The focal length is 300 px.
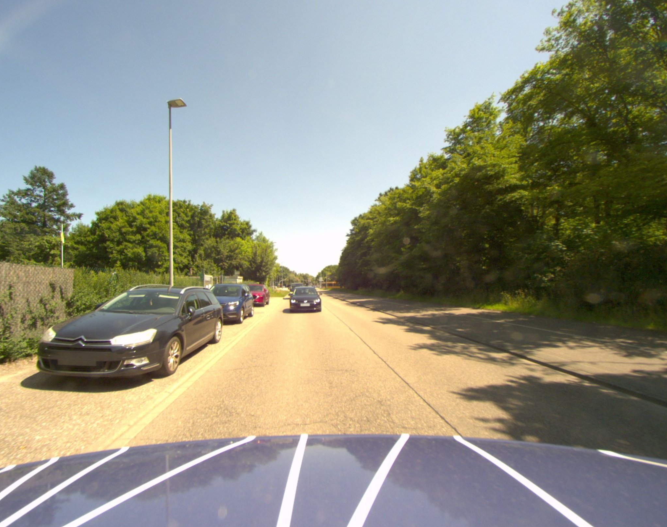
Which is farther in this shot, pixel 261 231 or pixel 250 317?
pixel 261 231

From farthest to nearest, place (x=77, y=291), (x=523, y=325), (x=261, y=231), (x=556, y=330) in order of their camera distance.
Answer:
(x=261, y=231), (x=523, y=325), (x=556, y=330), (x=77, y=291)

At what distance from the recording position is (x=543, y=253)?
18.5m

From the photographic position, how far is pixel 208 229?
4465 cm

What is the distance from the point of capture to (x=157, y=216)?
35.3 meters

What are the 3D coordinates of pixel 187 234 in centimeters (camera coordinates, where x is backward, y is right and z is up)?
(-4044, -2072, 408)

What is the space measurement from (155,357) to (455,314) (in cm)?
1391

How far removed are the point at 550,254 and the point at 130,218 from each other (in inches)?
1895

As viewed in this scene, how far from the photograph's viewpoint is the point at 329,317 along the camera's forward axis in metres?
14.2

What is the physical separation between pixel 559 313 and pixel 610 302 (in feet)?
6.38

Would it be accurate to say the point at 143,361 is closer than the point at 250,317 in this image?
Yes

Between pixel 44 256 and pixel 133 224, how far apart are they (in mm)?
16425

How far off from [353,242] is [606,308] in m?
52.7

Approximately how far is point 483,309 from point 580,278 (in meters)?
3.94

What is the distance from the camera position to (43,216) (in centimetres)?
4086

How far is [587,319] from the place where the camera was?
10767 millimetres

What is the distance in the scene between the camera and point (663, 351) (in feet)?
22.6

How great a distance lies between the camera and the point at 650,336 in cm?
842

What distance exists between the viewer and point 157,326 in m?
4.67

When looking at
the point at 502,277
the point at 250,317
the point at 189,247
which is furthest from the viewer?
the point at 189,247

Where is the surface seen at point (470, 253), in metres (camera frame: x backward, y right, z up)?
(-25.18, 10.69, 0.73)

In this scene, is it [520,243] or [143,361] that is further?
[520,243]

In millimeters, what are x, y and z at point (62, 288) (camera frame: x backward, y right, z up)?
(-5763, -5787, -518)
